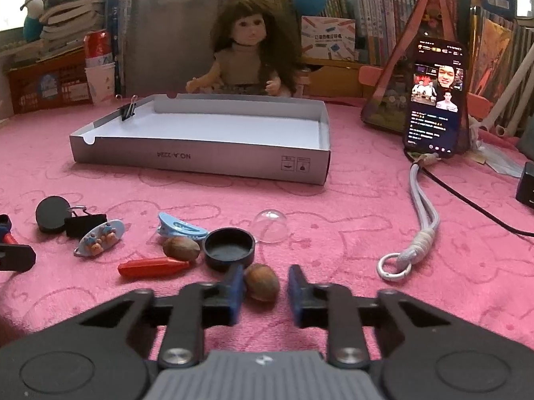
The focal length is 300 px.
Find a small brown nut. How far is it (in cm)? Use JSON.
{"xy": [180, 248], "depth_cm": 17.8}
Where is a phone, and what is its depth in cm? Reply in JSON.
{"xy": [437, 105], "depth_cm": 34.2}
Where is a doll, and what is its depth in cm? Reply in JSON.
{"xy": [256, 47], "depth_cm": 51.5}
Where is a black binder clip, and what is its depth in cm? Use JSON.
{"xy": [76, 225], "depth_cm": 19.5}
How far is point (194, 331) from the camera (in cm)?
6.7
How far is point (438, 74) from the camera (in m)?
0.33
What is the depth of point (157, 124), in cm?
43.6
